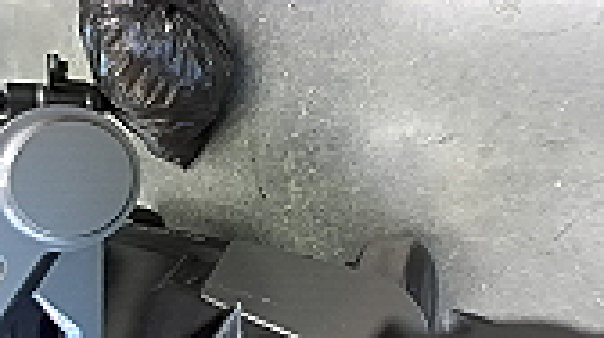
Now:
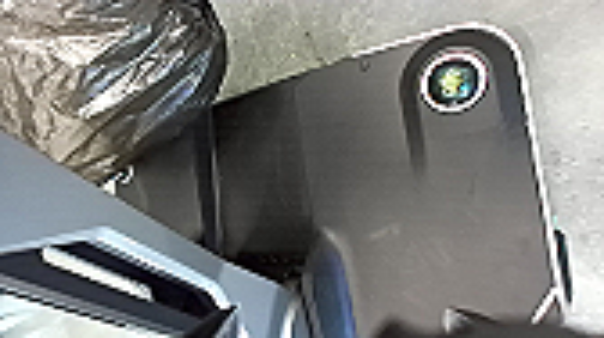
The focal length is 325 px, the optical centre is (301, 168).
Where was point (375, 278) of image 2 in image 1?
out of view
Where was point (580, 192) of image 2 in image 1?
out of view
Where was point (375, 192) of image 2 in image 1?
out of view
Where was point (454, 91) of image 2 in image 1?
out of view
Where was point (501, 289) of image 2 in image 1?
out of view
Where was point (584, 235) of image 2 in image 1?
out of view
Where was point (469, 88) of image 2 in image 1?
out of view
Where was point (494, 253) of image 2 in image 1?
out of view
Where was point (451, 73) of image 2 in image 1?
out of view
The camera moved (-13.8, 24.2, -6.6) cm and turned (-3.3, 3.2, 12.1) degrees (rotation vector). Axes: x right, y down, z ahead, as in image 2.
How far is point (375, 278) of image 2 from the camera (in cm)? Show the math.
Match in image 1: out of view, so can't triangulate
Depth ≈ 34.6 cm
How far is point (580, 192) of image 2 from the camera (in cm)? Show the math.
Match in image 1: out of view, so can't triangulate
Depth ≈ 48.1 cm
